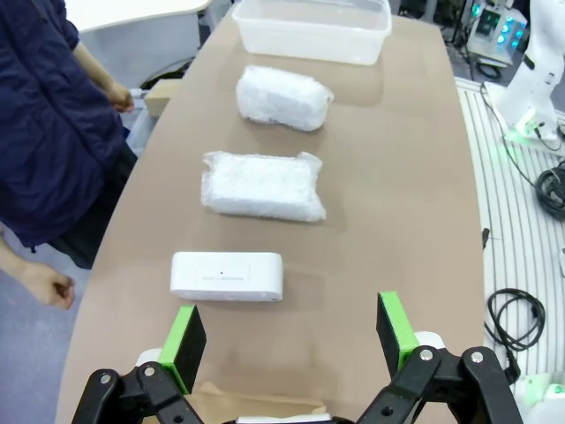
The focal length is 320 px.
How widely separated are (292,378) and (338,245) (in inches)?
7.61

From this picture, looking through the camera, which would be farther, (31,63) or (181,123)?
(181,123)

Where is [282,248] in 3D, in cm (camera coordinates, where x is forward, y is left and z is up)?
(44.9, 0.4, -4.4)

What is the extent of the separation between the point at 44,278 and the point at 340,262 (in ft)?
1.62

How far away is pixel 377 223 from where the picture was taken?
0.46 meters

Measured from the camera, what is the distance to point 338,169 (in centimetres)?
50.7

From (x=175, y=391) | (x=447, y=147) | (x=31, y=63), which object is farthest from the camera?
(x=447, y=147)

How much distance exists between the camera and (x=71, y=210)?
0.55m

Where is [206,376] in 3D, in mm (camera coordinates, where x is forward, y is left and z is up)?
(371, 103, -206)

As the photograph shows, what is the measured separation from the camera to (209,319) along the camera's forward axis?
407 mm

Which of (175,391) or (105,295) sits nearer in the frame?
(175,391)

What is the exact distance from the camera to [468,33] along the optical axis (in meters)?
2.05

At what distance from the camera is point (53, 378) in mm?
1146

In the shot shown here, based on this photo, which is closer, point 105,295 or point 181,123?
point 105,295

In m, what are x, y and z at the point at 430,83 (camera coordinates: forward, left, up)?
(0.606, -0.312, 0.289)

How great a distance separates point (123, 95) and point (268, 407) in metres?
0.81

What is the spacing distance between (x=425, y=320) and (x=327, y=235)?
185 mm

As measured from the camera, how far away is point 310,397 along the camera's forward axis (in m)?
0.36

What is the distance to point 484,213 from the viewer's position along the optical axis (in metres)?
0.61

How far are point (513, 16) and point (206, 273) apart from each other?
10.286ft

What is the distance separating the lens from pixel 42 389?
3.640 ft

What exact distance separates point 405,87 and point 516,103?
1.250 ft

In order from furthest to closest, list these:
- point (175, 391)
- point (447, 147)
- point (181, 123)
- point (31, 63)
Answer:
point (181, 123)
point (447, 147)
point (31, 63)
point (175, 391)
